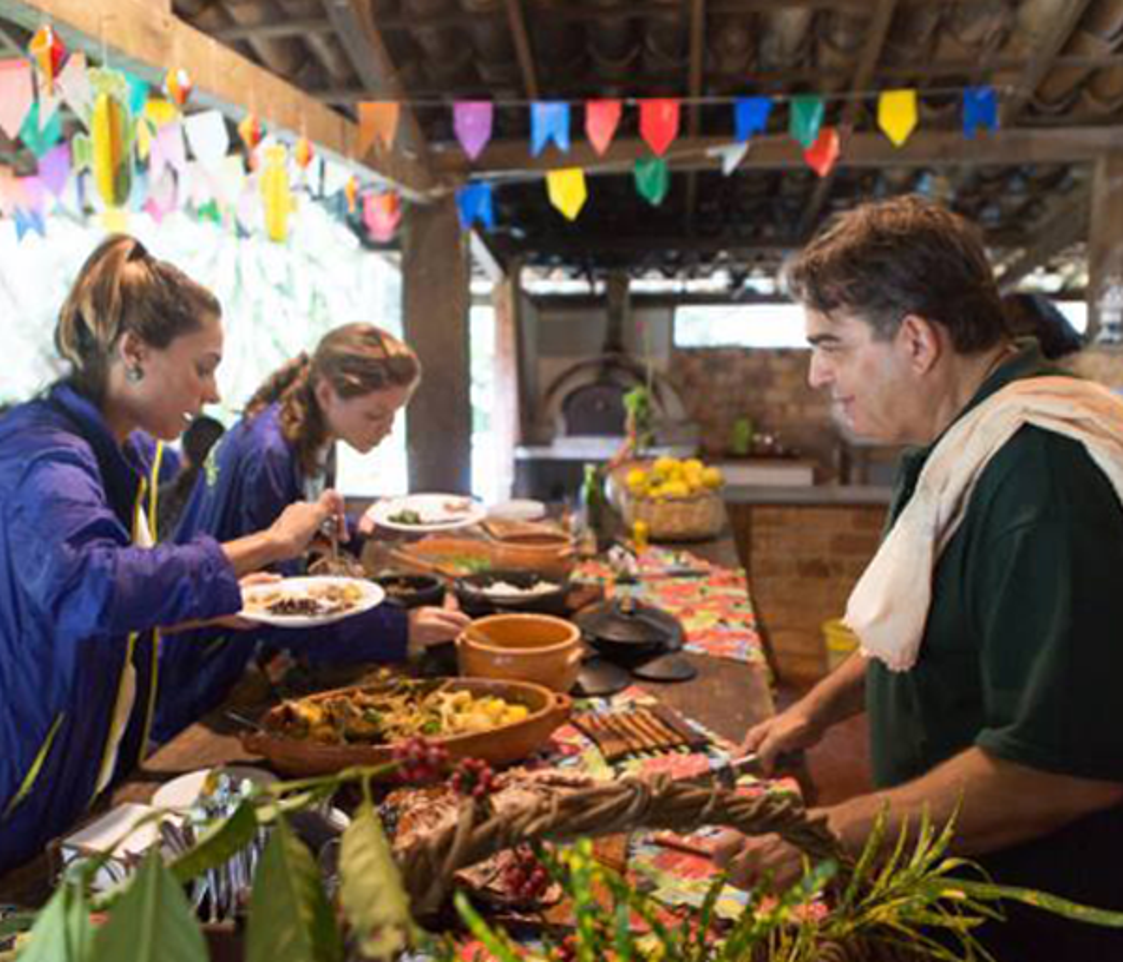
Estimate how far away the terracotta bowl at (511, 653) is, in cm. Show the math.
Edges: (456, 638), (581, 661)
Real size: about 22.5 cm
Size in the image = sqrt((581 - 456)^2 + (661 - 638)^2) = 127 px
Focal length: about 890 px
Depth = focal length * real size / size in the image = 890 * 22.5 / 127 = 157.7 cm
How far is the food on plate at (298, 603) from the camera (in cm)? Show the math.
Edges: (248, 604), (362, 596)
Real size: about 22.3 cm
Size in the image = sqrt((362 - 248)^2 + (604 - 596)^2) = 114 px
Depth = focal length * real size / size in the image = 890 * 22.3 / 114 = 174.1 cm
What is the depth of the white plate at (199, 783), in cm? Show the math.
Edges: (152, 807), (269, 771)
Real size: about 16.0 cm
Size in the image = sqrt((269 - 152)^2 + (807 - 771)^2) = 122 px
Depth = focal length * real size / size in the image = 890 * 16.0 / 122 = 116.7 cm
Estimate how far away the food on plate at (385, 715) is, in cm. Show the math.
Edges: (270, 725), (523, 700)
Real size: about 38.9 cm
Size in the image = sqrt((523 - 270)^2 + (725 - 700)^2) = 254 px
Depth = focal length * real size / size in the image = 890 * 38.9 / 254 = 136.3 cm
